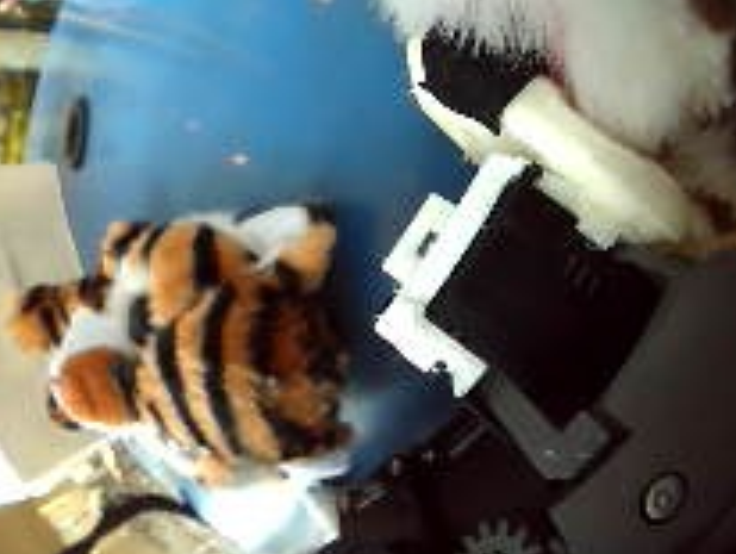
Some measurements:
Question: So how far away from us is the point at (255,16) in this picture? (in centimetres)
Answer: The camera is 7.2 cm from the point at (255,16).

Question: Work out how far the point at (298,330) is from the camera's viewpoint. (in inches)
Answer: About 2.4 in from the camera.

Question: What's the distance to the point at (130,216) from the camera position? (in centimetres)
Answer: The point at (130,216) sits about 13.0 cm away.

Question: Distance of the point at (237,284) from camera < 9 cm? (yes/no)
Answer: Yes.

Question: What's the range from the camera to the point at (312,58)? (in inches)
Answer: Estimated at 2.9 in.

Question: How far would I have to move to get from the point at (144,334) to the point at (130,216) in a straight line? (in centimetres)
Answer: Just about 13.0 cm.

